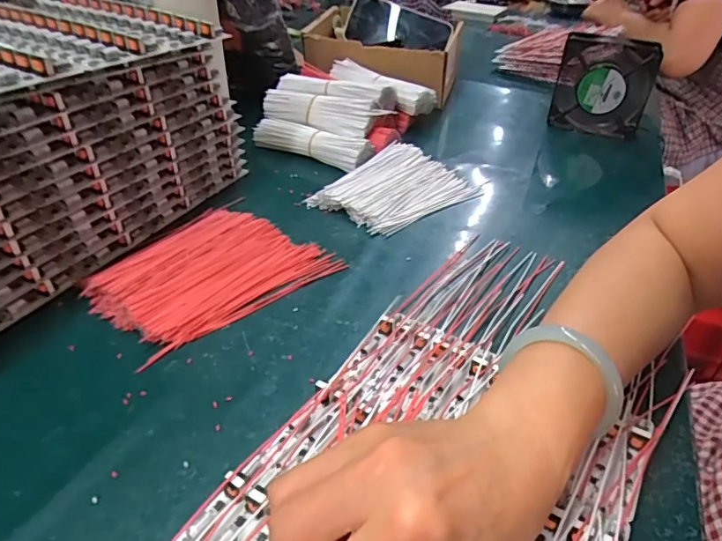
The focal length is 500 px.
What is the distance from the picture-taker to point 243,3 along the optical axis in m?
0.64

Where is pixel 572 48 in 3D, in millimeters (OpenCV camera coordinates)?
(280, -294, 638)

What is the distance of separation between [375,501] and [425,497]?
1.9 cm

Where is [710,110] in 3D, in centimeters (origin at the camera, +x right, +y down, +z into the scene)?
(74.2, -34.0, 100.4)

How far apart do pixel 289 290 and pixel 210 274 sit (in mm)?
64

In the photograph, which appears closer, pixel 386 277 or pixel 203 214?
pixel 386 277

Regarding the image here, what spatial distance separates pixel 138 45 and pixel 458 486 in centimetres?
38.4

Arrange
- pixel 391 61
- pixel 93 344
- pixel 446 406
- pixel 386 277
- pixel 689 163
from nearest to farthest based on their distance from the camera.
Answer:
pixel 446 406
pixel 93 344
pixel 386 277
pixel 391 61
pixel 689 163

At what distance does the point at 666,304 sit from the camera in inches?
11.74

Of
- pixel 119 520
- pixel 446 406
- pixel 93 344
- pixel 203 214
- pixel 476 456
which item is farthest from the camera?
pixel 203 214

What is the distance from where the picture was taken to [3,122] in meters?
0.34

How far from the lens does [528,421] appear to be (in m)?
0.23

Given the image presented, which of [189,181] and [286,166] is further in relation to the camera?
[286,166]

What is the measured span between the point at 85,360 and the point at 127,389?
4.0 centimetres

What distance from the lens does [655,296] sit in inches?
11.68

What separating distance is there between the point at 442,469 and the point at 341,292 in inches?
9.33

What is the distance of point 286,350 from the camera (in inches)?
14.21

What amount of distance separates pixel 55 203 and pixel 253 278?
15.2 cm

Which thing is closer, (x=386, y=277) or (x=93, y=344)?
(x=93, y=344)

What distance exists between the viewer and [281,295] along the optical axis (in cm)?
40.9

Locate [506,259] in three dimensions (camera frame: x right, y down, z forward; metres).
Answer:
(0.134, -0.010, 0.448)

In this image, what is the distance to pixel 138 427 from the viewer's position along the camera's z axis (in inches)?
12.16

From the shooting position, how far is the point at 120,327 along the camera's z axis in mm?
374
